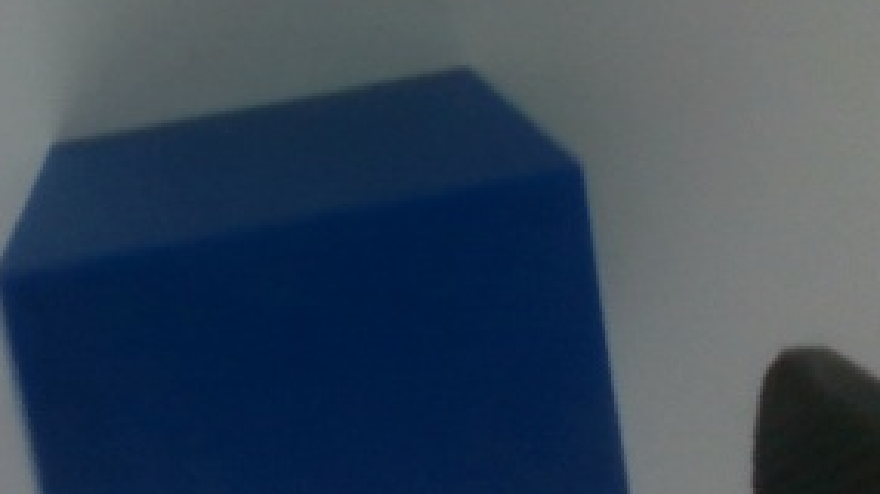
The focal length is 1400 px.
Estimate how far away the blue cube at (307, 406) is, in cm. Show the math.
Actual size: about 5.9 cm
Endpoints: (31, 446), (609, 364)
Size in the image = sqrt((609 - 31)^2 + (446 - 364)^2) = 584 px
Distance = focal length * actual size / size in the image = 1400 * 5.9 / 584 = 14.1 cm
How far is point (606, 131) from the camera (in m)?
0.176
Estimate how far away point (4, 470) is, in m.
0.186
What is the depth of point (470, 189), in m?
0.140
